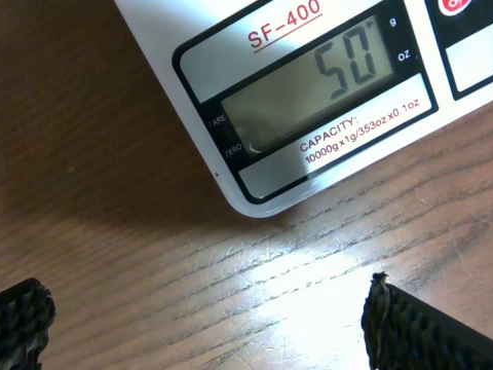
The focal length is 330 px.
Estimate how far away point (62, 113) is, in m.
0.123
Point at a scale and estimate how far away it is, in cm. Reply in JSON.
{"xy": [309, 83], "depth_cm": 10.2}
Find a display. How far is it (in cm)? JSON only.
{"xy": [330, 75], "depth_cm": 10.2}
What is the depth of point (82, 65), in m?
0.120
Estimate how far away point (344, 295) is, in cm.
13.7
